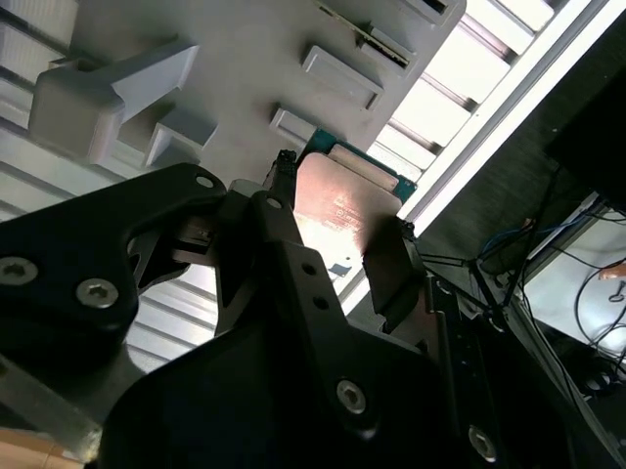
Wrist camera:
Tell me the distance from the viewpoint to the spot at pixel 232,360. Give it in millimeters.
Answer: 68mm, roughly.
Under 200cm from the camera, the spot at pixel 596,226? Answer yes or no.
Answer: Yes.
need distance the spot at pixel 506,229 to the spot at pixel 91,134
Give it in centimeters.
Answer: Somewhere around 139.3cm.
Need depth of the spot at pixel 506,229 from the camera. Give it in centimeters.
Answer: It's 132.3cm away.
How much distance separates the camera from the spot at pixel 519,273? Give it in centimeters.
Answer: 107.5cm, roughly.
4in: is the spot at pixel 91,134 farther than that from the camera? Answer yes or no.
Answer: Yes.
